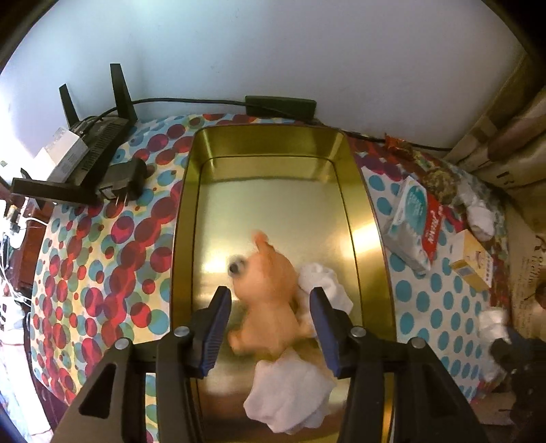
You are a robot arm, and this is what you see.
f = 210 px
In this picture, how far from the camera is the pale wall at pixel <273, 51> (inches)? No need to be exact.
Around 7 inches.
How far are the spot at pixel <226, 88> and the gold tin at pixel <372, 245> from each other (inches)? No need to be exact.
Around 11 inches.
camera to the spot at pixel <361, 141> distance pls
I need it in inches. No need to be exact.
Around 10 inches.
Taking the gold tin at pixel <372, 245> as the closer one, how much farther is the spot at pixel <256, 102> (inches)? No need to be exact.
Around 4 inches.
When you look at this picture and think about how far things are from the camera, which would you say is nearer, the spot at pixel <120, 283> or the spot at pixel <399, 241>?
The spot at pixel <120, 283>.
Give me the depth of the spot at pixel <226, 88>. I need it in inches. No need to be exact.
Around 9 inches.
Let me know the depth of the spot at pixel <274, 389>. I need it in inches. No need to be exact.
Around 4 inches.
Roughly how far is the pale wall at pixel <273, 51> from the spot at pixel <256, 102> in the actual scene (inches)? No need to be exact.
Around 3 inches.
